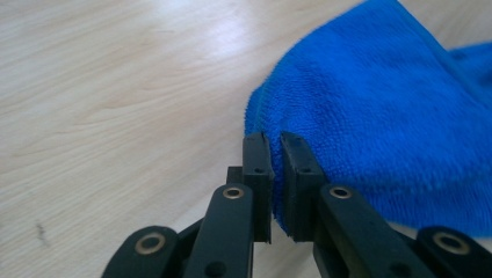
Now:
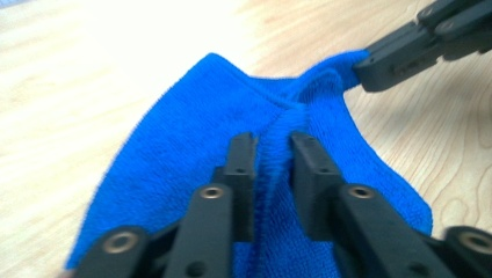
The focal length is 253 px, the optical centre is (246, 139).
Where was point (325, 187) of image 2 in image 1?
on the gripper
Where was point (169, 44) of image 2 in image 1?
[268, 0]
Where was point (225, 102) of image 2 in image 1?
[366, 47]
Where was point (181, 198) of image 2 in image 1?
[347, 121]
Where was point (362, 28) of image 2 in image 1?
out of view
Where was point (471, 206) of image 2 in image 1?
out of view
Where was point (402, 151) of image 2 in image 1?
out of view
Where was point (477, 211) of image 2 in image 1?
out of view
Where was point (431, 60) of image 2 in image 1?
out of view
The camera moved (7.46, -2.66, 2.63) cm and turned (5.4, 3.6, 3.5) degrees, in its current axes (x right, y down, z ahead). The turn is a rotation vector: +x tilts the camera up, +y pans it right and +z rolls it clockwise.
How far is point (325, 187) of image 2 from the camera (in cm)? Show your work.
In image 1: it moves with the camera, so can't triangulate
Depth by eye ≈ 7.3 cm
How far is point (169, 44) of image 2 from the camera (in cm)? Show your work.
In image 1: (268, 0)
Lens distortion: small
With the camera's turn undone = (268, 0) rotated by (-5.4, -3.6, -3.5) degrees = (244, 29)
Parallax in x = 244 - 169 = 75 px
Pixels from centre = 244 - 246 = -2 px
Depth = (focal length · move right - pixels from centre · move ahead) / parallax = (253 · 7.46 - (-2) · 2.63) / 75 = (1887.38 - (-5.26)) / 75 = 1892.64 / 75 = 25.2 cm
